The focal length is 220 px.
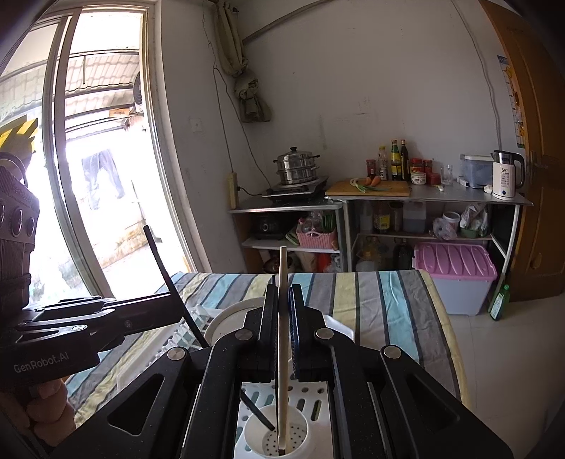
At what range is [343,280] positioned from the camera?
0.419 meters

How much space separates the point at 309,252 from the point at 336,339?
110.9 cm

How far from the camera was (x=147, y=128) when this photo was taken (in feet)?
2.747

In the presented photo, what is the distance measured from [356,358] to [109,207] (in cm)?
263.6

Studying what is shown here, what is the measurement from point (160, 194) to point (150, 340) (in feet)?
3.098

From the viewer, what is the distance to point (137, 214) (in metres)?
2.506

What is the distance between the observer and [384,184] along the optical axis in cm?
98.2

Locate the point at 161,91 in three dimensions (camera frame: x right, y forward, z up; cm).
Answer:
(-58.0, 76.1, 70.7)

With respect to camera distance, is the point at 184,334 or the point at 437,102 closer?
the point at 184,334

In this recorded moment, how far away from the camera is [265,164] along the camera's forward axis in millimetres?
1446

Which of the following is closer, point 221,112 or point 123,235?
point 221,112

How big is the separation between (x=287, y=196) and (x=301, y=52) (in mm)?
976

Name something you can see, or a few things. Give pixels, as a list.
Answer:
- utensil cup [283, 438]
- pale chopstick [283, 310]

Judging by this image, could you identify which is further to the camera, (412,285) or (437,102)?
(437,102)

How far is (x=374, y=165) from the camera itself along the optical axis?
111.8 centimetres

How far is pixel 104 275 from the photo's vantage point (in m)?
0.706

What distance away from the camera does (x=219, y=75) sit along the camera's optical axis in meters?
1.030

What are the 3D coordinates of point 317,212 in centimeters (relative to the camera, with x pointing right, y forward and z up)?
(18.5, 108.2, 12.4)
